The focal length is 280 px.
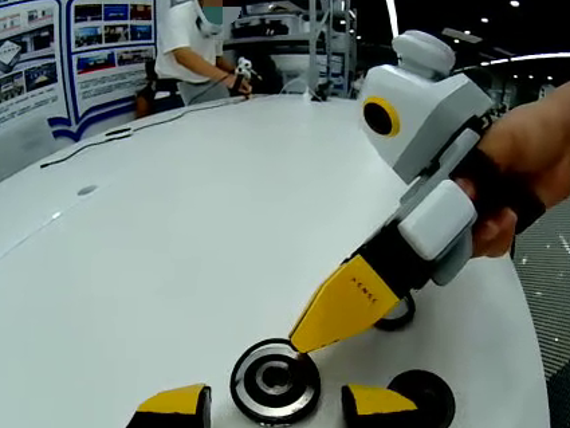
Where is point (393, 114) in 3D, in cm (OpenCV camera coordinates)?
(6.3, -6.0, 15.1)

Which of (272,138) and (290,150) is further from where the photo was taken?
(272,138)

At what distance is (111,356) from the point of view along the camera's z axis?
5.63 inches

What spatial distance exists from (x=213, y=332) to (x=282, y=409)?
0.08 meters

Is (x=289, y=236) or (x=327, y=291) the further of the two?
(x=289, y=236)

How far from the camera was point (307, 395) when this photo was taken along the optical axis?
11.5 centimetres

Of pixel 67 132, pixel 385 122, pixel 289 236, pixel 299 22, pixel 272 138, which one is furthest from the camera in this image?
pixel 299 22

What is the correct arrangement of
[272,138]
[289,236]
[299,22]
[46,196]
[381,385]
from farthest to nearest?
[299,22] → [272,138] → [46,196] → [289,236] → [381,385]

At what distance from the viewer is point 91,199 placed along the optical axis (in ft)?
1.18

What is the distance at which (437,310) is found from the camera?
185 mm

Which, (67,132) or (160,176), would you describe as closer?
(160,176)

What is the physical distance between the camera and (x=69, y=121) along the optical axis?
1.65 meters

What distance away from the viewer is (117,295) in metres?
0.19

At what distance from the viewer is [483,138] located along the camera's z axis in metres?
0.12

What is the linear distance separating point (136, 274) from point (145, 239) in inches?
2.18

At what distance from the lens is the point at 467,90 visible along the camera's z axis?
0.12m

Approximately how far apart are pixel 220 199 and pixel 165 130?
1.820 ft

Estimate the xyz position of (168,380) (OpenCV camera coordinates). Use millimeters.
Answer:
(-68, 95, 134)

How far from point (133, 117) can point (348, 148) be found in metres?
2.39

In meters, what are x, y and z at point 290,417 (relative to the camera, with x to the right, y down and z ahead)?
(0.004, 0.094, 0.107)

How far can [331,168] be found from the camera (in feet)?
1.46

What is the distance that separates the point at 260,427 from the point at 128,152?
639 mm

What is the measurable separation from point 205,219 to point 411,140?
8.74 inches
